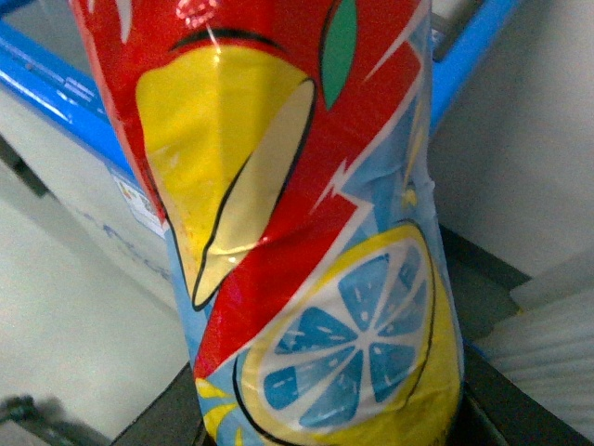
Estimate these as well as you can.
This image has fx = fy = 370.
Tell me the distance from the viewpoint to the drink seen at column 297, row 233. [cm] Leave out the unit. 6.0
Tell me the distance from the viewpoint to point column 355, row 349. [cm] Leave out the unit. 6.1
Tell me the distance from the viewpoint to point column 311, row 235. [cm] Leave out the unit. 6.1
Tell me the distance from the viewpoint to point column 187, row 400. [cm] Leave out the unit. 6.4
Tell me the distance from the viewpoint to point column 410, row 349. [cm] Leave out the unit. 6.3
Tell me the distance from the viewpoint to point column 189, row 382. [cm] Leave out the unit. 6.8
